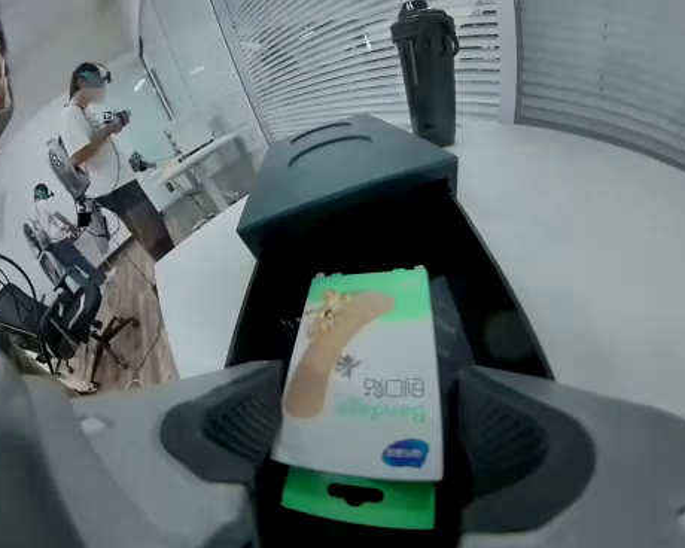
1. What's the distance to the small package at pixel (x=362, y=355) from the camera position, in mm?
100
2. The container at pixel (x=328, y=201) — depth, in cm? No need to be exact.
13
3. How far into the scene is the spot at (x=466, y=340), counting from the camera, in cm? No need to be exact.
11
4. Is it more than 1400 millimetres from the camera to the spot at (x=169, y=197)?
Yes.
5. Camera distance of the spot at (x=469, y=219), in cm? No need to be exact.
10
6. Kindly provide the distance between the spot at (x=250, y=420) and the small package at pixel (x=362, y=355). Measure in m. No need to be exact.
0.05
